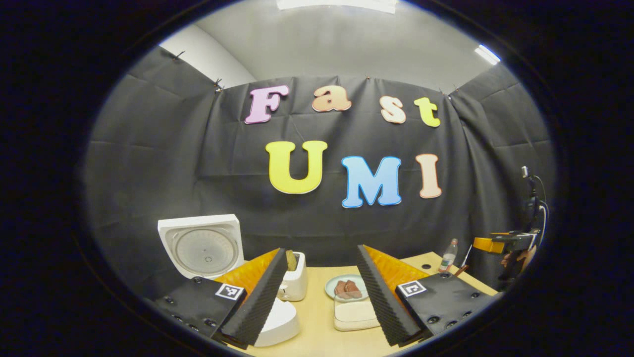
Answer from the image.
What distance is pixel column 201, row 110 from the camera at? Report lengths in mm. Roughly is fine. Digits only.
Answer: 818
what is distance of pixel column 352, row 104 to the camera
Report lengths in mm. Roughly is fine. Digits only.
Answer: 890
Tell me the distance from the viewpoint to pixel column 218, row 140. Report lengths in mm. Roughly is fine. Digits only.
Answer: 892
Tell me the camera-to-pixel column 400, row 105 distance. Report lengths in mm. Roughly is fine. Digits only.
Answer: 853
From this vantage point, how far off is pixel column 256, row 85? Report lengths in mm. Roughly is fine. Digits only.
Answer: 939
